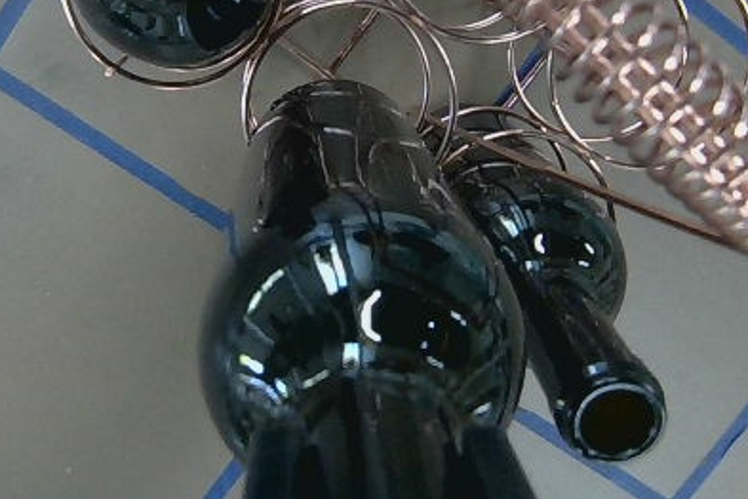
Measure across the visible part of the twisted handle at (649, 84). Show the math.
Real size ≈ 2.0 cm
Opposite edges: (605, 125), (698, 40)
Apparent size = √((698 − 605)² + (125 − 40)²) = 126 px
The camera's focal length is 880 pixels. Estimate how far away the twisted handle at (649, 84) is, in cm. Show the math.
Depth = focal length × real size ÷ apparent size = 880 × 2.0 ÷ 126 = 14.0 cm
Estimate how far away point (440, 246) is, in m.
0.183
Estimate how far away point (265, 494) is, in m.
0.133
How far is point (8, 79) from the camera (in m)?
0.451
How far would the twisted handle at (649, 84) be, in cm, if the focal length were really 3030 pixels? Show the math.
Depth = focal length × real size ÷ apparent size = 3030 × 2.0 ÷ 126 = 48.1 cm
